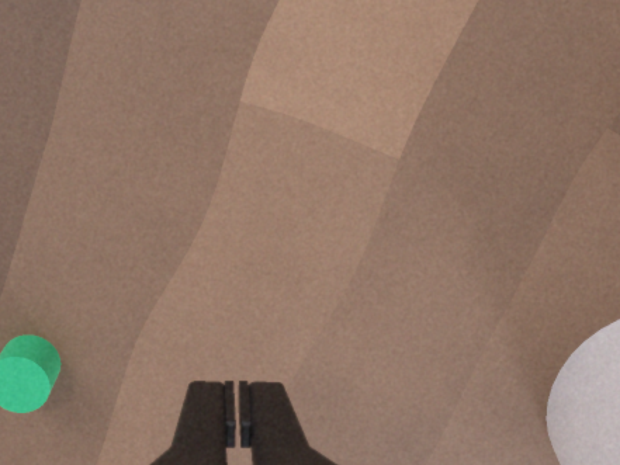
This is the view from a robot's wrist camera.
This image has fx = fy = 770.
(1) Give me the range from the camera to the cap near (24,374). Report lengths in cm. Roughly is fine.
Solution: 21
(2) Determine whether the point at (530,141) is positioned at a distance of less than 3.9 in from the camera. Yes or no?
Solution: no
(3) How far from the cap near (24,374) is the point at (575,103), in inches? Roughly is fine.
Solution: 6
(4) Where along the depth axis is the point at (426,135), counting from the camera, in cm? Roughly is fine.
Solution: 21
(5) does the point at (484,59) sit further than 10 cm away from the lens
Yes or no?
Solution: yes
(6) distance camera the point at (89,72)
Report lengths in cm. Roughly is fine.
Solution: 20
